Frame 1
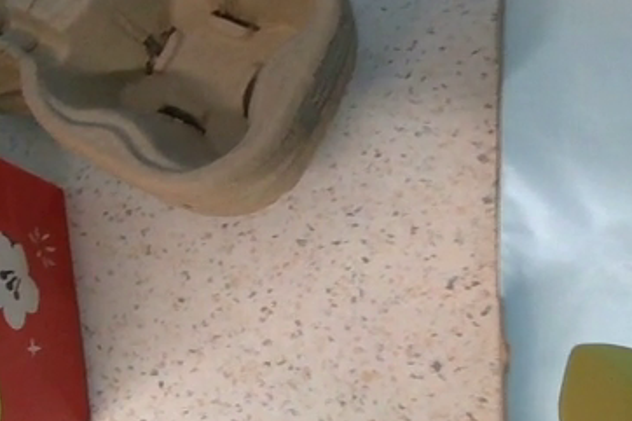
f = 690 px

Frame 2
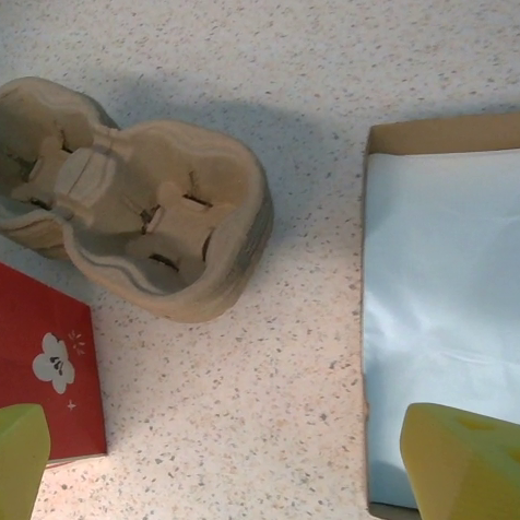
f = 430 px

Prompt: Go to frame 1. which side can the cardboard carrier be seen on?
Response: left

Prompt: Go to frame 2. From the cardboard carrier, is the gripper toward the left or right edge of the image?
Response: right

